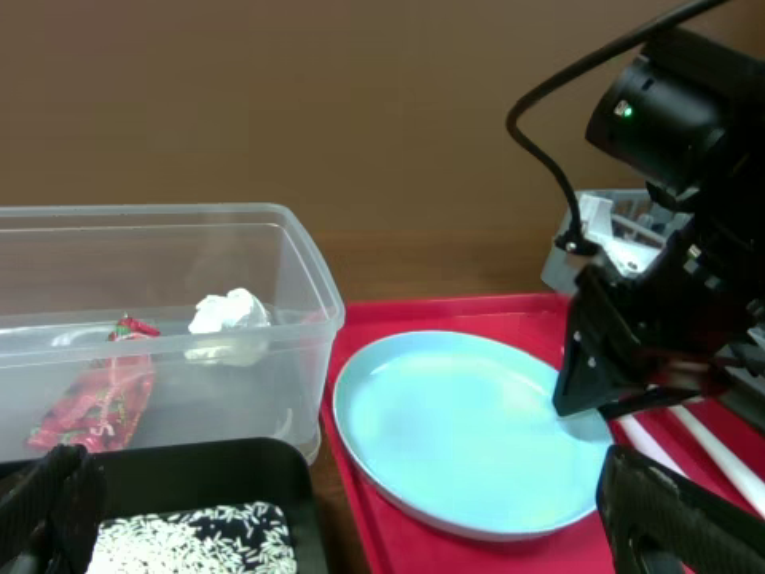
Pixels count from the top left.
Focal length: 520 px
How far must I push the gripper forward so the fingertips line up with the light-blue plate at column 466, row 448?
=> 18.7 centimetres forward.
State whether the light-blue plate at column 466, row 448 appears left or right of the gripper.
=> Right for the light-blue plate at column 466, row 448.
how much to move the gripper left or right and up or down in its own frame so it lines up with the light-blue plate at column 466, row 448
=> It's 7.5 centimetres right and 17.1 centimetres down.
